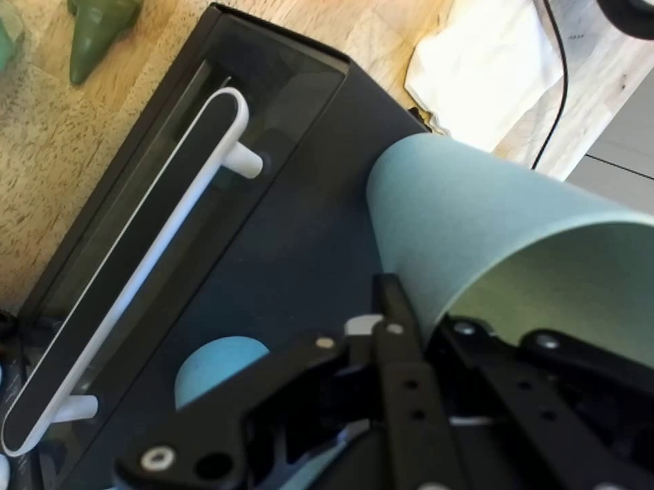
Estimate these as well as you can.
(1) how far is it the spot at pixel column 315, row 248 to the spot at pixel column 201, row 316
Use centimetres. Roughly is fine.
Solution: 7 centimeters
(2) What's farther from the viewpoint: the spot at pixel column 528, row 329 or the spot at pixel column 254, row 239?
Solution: the spot at pixel column 254, row 239
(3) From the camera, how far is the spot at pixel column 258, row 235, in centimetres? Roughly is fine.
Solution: 24 centimeters
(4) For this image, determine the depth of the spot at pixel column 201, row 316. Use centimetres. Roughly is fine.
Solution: 25 centimeters
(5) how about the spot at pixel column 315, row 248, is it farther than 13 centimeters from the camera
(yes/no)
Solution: yes
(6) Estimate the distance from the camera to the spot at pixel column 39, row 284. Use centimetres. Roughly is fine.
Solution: 38 centimeters
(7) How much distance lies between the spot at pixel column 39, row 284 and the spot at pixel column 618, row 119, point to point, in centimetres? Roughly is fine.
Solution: 173 centimeters
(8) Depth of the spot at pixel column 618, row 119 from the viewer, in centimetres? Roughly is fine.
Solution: 160 centimeters
